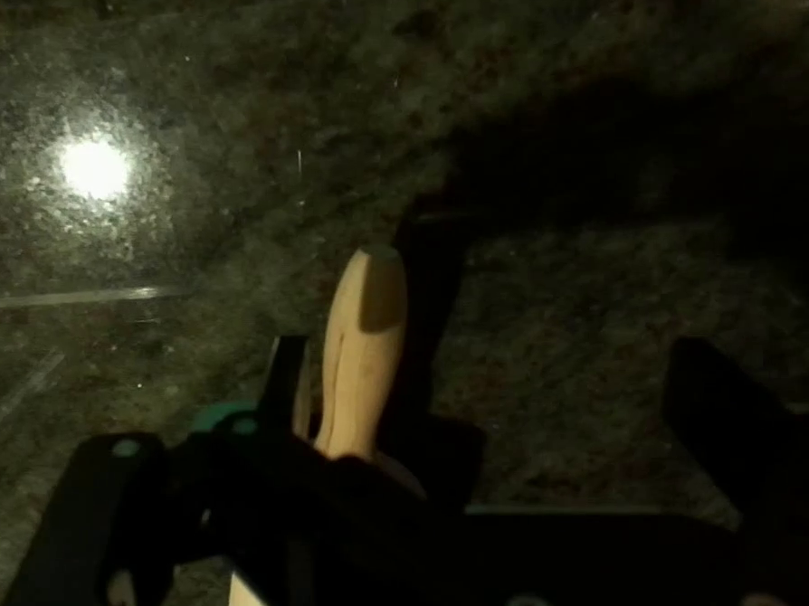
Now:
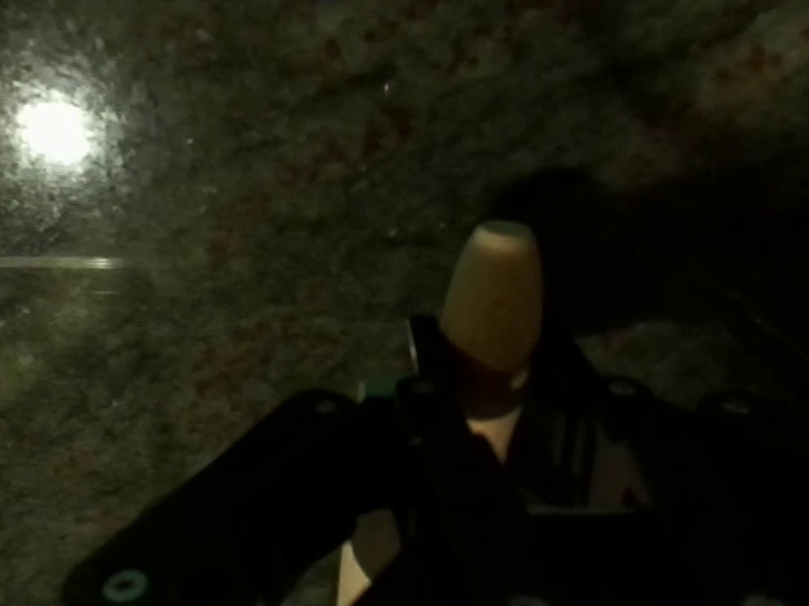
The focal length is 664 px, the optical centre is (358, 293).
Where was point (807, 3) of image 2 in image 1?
[803, 51]
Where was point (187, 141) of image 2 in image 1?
[299, 202]
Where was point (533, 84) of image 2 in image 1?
[580, 134]
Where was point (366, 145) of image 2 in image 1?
[445, 193]
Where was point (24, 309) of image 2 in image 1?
[169, 348]
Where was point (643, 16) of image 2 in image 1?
[668, 73]
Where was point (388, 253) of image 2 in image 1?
[468, 279]
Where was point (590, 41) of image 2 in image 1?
[625, 96]
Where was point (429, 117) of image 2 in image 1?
[496, 167]
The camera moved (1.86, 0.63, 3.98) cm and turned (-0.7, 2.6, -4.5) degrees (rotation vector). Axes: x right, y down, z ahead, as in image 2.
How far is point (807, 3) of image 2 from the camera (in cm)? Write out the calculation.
Match in image 1: (803, 51)
Lens distortion: small
Without the rotation = (803, 51) rotated by (0.7, -2.6, 4.5) degrees = (780, 83)
Disparity in y = 83 - 3 = 80 px
Pixels from centre = 83 - 293 = -210 px
Depth = (focal length * move down - pixels from centre * move ahead) / disparity = (664 * 0.63 - (-210) * 3.98) / 80 = (418.32 - (-835.8)) / 80 = 1254.12 / 80 = 15.7 cm
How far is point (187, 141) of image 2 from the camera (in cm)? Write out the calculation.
Match in image 1: (299, 202)
Lens distortion: small
Without the rotation = (299, 202) rotated by (0.7, -2.6, 4.5) degrees = (276, 188)
Disparity in x = 276 - 187 = 89 px
Pixels from centre = 276 - 358 = -82 px
Depth = (focal length * move right - pixels from centre * move ahead) / disparity = (664 * 1.86 - (-82) * 3.98) / 89 = (1235.04 - (-326.36)) / 89 = 1561.4 / 89 = 17.5 cm
